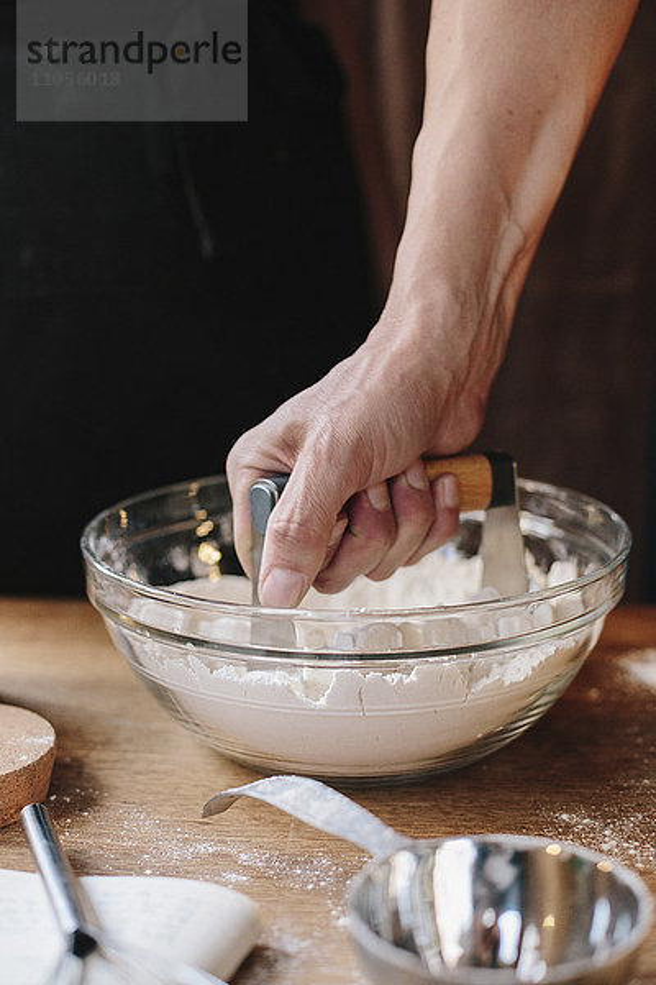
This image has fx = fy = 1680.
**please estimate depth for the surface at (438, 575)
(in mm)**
864 millimeters

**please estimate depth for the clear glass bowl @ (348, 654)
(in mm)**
674 millimeters

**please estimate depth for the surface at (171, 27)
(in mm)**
953 millimeters

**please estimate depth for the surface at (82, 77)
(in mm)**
955 millimeters

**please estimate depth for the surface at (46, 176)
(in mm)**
979 millimeters

